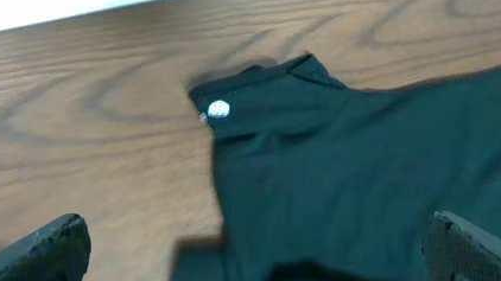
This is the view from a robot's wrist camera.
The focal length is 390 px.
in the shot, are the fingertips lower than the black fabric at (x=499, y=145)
Yes
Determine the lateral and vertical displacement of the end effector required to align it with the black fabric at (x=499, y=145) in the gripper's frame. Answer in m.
Right: 0.280 meters, down: 0.174 meters
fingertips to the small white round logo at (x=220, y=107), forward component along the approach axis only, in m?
About 0.262 meters
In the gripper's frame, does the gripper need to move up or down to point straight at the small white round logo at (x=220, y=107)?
Down
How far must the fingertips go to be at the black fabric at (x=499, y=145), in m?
About 0.448 meters
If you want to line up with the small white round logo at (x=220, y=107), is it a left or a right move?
Left
